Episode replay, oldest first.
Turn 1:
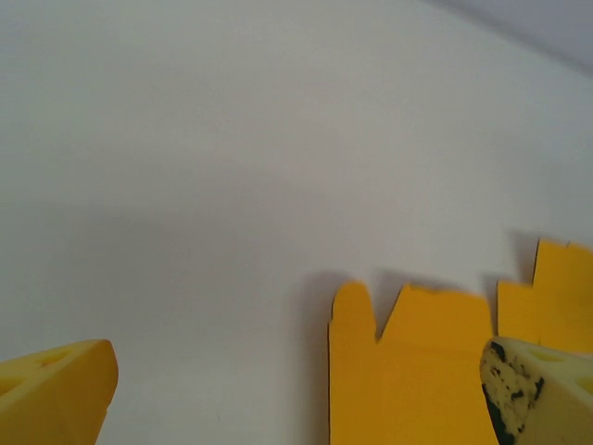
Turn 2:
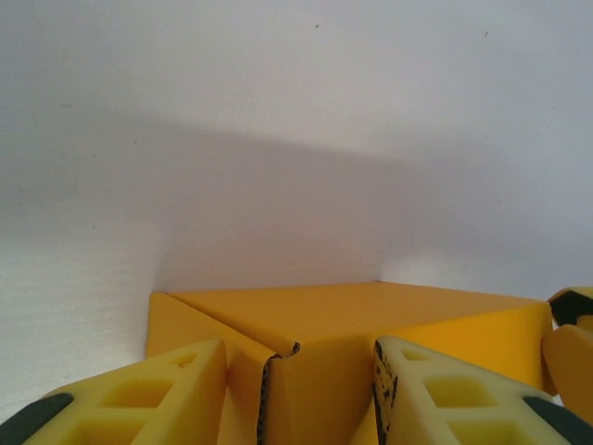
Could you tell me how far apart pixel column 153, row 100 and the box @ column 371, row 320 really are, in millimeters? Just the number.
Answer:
127
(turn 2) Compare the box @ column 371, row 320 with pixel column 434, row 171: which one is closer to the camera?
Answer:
box @ column 371, row 320
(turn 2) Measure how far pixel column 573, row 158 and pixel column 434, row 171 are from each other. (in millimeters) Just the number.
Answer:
281
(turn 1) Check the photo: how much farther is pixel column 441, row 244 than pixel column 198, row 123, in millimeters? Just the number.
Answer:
40
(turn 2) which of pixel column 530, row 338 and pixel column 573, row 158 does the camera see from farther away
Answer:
pixel column 573, row 158
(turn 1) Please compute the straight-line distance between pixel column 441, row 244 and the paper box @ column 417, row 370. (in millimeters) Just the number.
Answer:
93
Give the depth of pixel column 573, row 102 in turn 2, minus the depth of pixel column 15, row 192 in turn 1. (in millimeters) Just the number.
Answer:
254
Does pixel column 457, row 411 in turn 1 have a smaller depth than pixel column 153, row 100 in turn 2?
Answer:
No
